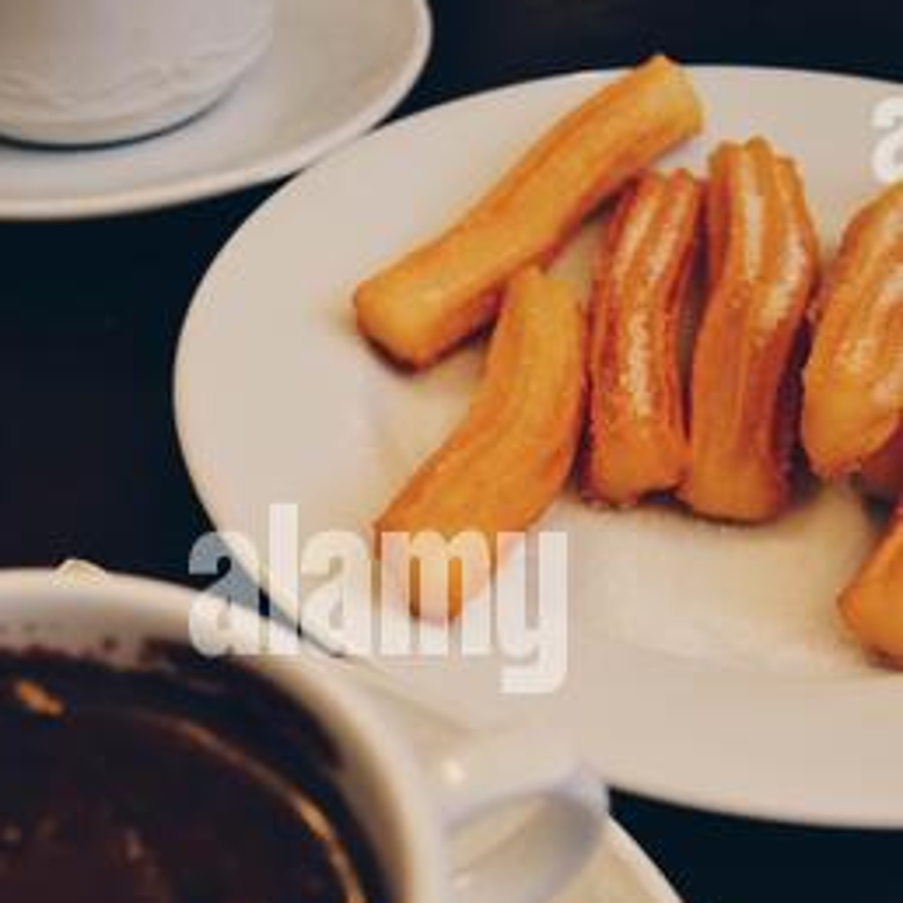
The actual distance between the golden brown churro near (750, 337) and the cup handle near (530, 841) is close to 21.7 centimetres.
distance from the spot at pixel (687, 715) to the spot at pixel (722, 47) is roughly 30.4 centimetres
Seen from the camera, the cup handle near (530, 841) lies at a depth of 33.5 centimetres.
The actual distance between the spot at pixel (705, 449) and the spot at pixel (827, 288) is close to 5.6 centimetres.
